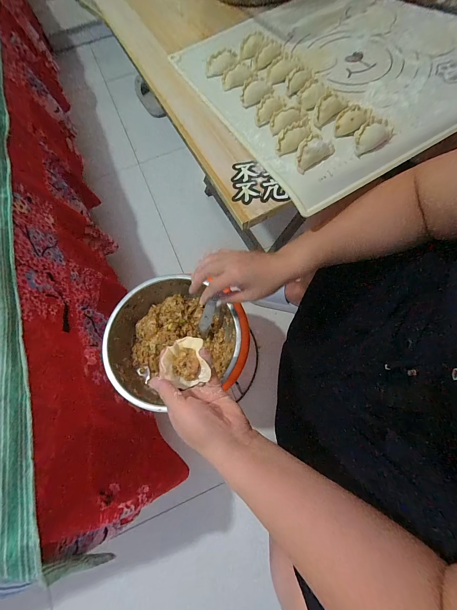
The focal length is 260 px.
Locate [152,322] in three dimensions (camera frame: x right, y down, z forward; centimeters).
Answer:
(-14.0, 3.3, 47.7)

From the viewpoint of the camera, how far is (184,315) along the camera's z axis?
1.605 feet

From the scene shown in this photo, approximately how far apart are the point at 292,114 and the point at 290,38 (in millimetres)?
213

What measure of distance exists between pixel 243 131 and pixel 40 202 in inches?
19.25

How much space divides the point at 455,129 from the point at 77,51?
2.139 m

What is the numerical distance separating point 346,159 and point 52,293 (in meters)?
0.546

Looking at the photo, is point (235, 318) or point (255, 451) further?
point (235, 318)

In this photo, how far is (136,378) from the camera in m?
0.464

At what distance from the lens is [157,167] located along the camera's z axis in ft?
3.616

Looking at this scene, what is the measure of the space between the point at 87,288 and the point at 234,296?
42.9 cm

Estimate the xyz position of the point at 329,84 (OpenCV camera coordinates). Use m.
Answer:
(0.152, -0.331, 0.387)

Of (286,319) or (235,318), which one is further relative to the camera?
(286,319)

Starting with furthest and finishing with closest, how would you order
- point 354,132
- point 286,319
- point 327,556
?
point 286,319
point 354,132
point 327,556

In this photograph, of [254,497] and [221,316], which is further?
[221,316]

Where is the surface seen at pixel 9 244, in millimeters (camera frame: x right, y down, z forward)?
(-366, -101, 430)

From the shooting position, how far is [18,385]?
1.126 feet

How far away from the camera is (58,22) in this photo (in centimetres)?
137.9

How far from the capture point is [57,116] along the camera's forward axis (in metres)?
0.965

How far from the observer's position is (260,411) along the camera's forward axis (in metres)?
0.745

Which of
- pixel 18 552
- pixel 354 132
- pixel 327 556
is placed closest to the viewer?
pixel 327 556

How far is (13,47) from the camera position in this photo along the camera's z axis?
856 millimetres

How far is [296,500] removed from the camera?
0.744ft

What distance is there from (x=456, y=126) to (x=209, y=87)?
36.7 cm
